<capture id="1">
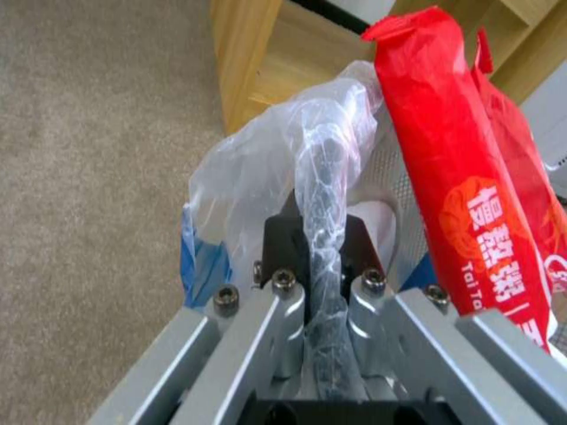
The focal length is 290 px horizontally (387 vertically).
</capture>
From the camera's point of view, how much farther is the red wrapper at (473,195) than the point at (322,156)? Roughly 2.8cm.
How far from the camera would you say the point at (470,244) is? Roughly 15.1cm.
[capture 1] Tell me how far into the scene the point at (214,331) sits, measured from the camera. Roughly 8.6cm.
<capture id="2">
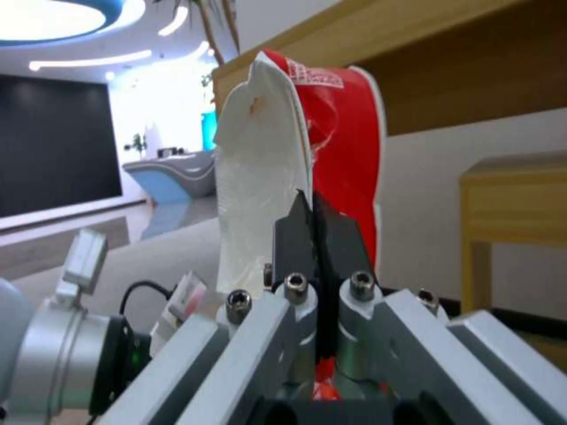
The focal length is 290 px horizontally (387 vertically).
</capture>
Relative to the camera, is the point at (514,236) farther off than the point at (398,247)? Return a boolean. False
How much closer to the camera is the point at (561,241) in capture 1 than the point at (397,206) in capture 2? 115.0cm.
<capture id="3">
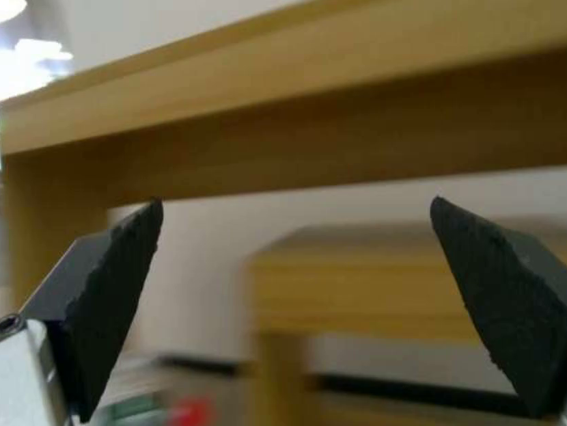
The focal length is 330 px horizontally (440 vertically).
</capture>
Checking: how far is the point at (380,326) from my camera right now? Roughly 55.1cm.
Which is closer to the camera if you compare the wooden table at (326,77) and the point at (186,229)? The wooden table at (326,77).
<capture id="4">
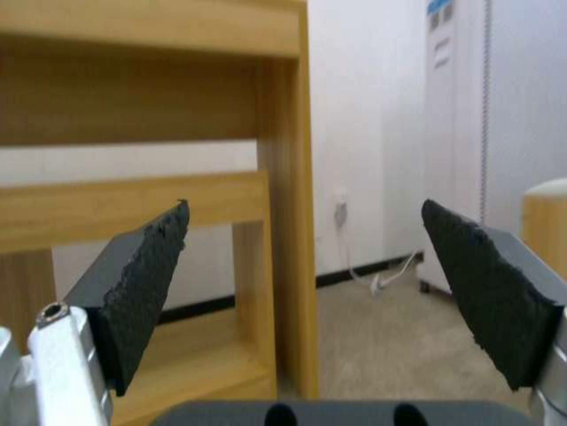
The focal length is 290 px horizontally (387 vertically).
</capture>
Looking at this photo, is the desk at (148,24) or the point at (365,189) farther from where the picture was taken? The point at (365,189).
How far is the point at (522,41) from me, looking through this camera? Roughly 113.1cm.
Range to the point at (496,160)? Roughly 115.0cm.
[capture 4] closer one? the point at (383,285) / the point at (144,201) The point at (144,201).
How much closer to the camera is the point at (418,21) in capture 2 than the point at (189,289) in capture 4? 80.9cm.
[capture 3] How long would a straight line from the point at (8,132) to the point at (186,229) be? Roughly 72.7cm.
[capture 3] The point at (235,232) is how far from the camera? Roughly 130.4cm.
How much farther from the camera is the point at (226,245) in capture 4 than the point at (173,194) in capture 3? 41.8cm.
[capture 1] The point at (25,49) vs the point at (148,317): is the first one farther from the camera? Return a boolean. True
